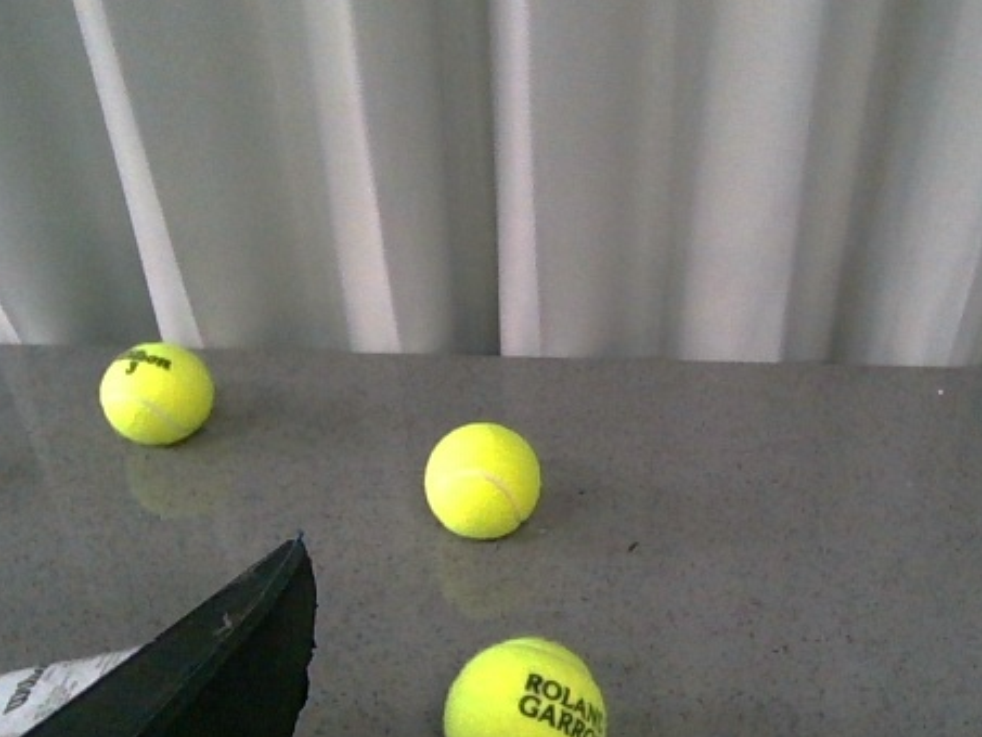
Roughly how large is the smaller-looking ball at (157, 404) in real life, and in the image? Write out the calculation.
Physical span: about 6.8 cm
Edges: (157, 343), (157, 445)
Apparent span = 445 - 343 = 102 px
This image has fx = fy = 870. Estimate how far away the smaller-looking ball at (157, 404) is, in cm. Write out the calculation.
Depth = focal length * physical span / apparent span = 870 * 6.8 / 102 = 58.0 cm
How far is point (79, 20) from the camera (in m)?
0.58
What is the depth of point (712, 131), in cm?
63.6
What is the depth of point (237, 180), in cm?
66.9
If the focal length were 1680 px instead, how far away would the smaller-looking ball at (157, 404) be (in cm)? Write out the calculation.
Depth = focal length * physical span / apparent span = 1680 * 6.8 / 102 = 112.0 cm
